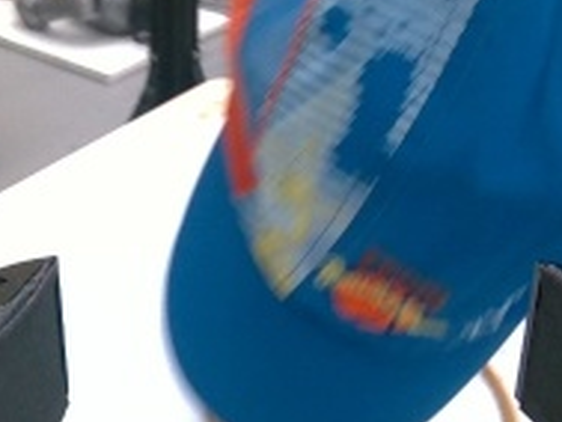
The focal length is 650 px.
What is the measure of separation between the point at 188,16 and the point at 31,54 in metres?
1.10

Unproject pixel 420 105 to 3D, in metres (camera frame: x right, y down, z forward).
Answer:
(0.036, -0.027, 0.174)

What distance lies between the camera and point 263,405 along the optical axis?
0.858 feet

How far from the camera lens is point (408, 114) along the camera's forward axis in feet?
0.58

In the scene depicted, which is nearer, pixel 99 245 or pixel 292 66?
pixel 292 66

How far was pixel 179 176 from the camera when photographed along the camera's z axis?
19.39 inches

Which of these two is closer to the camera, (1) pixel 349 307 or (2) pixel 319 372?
(1) pixel 349 307

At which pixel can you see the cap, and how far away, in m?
(492, 135), 0.174 m

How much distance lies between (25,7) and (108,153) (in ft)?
6.66

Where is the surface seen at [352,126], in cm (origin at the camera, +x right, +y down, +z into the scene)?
(1.9, -2.3, 18.2)

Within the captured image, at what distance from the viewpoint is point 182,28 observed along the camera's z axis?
133.8cm

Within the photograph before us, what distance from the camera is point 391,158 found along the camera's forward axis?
180 millimetres

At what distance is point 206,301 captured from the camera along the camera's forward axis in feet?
0.85

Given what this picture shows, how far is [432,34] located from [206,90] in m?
0.52

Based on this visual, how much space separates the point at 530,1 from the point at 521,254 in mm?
67

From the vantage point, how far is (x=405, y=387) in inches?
10.05

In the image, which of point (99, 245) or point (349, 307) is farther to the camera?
point (99, 245)

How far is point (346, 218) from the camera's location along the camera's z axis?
7.75 inches
